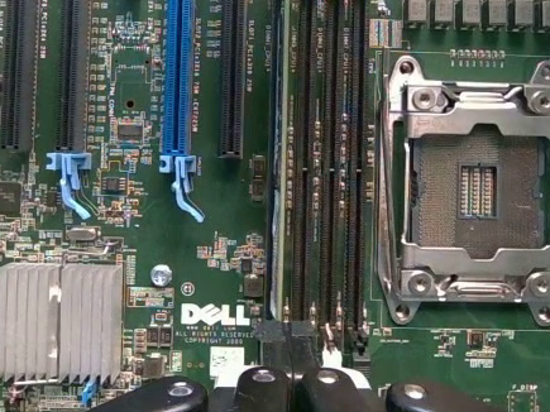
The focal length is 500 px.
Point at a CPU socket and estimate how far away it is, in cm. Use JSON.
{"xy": [478, 182], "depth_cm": 19.2}
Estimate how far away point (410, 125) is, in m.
0.187
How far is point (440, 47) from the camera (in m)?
0.196
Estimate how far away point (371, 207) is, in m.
0.192
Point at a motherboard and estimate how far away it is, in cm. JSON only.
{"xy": [228, 91], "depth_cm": 18.9}
